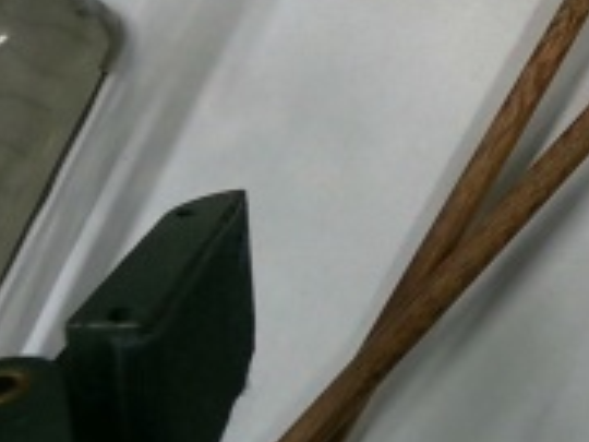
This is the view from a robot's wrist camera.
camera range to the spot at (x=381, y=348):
13.3 centimetres.
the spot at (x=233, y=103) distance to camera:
16.4 centimetres.
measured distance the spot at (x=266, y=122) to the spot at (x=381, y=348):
5.8 centimetres.
